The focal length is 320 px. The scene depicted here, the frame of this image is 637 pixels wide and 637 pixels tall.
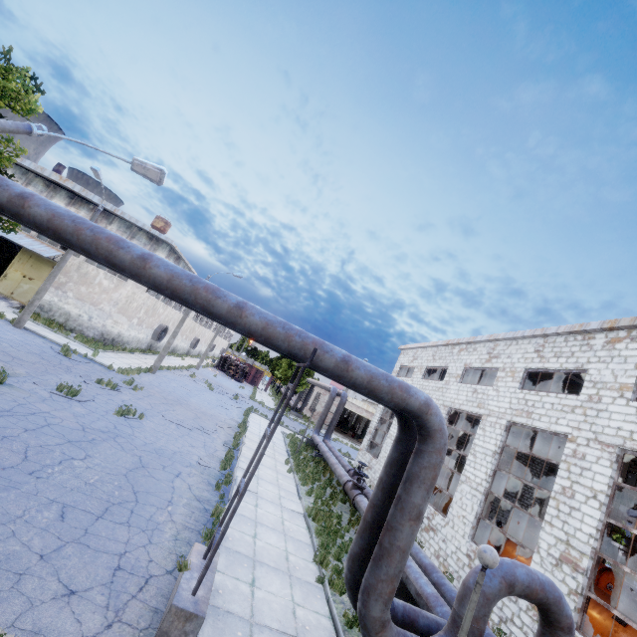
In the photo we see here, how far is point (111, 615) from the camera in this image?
195 inches

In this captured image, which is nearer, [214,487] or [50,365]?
[214,487]

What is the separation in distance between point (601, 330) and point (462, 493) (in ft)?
29.1

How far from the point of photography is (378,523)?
6.64m

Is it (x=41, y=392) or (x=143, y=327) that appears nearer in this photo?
(x=41, y=392)

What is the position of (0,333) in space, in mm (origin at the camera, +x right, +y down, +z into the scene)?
(-16084, 780, 16109)

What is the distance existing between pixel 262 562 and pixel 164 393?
1502 cm

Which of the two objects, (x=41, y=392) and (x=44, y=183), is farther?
(x=44, y=183)

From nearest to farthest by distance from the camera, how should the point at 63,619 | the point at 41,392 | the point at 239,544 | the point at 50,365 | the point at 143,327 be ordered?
1. the point at 63,619
2. the point at 239,544
3. the point at 41,392
4. the point at 50,365
5. the point at 143,327

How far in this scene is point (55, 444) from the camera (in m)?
8.82

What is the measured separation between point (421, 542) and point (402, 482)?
451 inches

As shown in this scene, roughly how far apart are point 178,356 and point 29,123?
41105 millimetres

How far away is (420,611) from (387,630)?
1808 millimetres

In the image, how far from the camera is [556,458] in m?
29.9

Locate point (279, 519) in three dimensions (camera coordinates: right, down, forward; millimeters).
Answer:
(-1354, 6907, 10969)

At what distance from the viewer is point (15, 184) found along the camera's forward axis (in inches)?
218

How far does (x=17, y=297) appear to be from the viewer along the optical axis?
2456 centimetres

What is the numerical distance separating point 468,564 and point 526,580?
814cm

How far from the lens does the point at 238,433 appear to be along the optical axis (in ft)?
64.4

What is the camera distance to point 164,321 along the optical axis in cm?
3509

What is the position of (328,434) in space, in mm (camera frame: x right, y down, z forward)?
(862, 9562, 26266)

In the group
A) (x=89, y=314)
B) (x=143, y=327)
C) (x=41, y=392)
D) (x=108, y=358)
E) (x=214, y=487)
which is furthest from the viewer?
(x=143, y=327)

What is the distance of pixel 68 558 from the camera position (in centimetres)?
556
